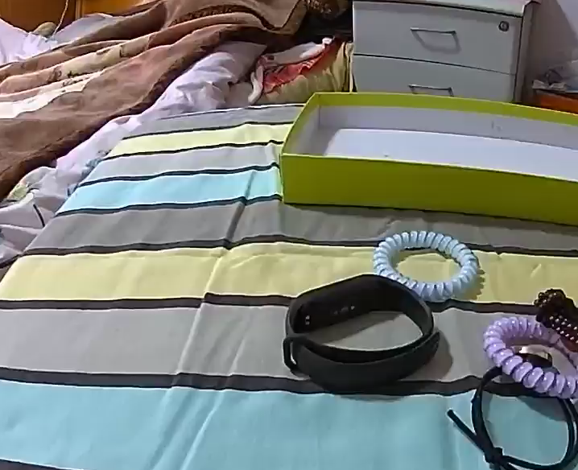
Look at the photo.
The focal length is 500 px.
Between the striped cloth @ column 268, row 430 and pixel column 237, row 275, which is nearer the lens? striped cloth @ column 268, row 430
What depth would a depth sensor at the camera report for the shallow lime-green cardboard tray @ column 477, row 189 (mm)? 283
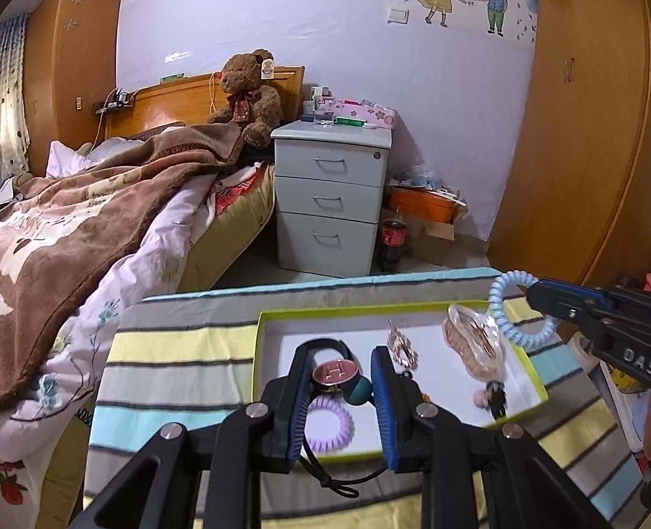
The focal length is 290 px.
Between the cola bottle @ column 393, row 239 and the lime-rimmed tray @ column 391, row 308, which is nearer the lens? lime-rimmed tray
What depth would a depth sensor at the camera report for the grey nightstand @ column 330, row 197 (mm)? 990
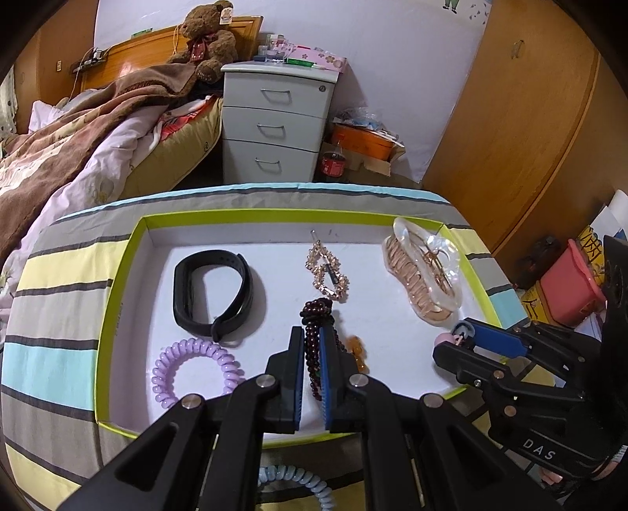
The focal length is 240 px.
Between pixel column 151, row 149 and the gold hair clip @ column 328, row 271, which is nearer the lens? gold hair clip @ column 328, row 271
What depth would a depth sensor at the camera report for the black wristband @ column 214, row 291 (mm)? 158
